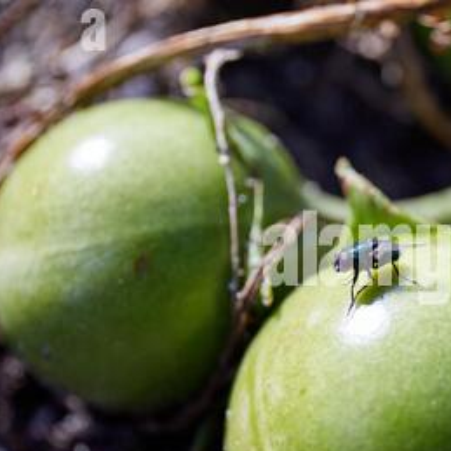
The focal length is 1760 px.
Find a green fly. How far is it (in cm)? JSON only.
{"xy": [368, 262], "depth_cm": 16.8}
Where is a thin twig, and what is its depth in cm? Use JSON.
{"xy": [223, 154], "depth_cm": 18.4}
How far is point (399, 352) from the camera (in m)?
0.163
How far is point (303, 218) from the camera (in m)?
0.186
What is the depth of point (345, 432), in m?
0.162
